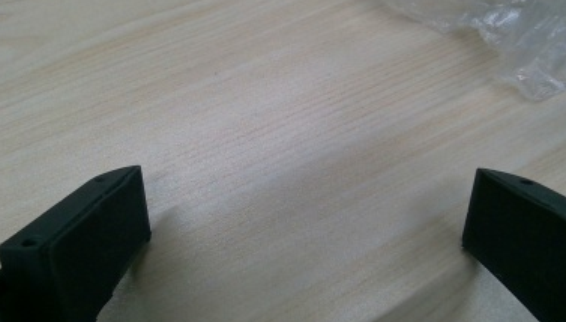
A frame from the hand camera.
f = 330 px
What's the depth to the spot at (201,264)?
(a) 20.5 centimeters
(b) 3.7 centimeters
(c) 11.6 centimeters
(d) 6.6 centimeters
(c)
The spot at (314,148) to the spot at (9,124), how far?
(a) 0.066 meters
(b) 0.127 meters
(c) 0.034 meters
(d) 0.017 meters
(b)
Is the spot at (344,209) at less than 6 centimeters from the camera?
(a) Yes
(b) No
(b)
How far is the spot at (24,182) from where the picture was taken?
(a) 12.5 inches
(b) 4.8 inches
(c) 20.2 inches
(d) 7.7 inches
(b)
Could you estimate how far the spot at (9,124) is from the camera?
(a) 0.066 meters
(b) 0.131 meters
(b)
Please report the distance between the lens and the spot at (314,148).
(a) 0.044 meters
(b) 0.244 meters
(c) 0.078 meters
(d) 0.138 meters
(d)
